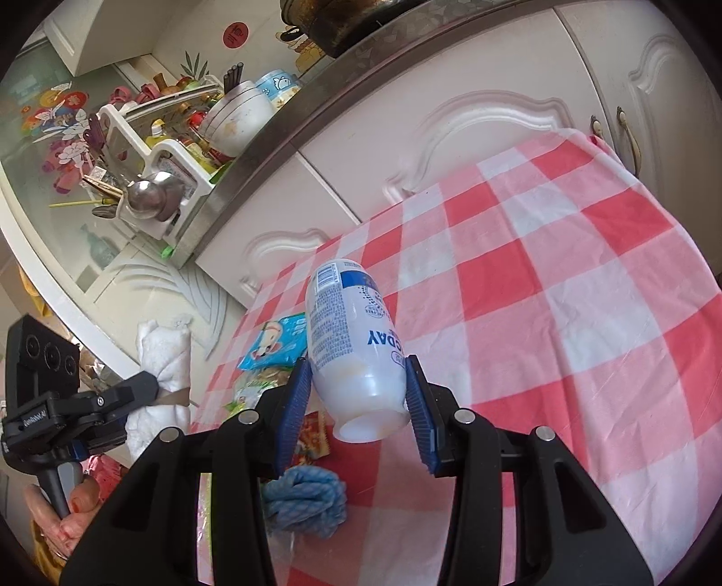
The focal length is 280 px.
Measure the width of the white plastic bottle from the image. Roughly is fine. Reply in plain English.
Approximately 37 mm.
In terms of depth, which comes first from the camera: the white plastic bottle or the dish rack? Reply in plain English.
The white plastic bottle, I think.
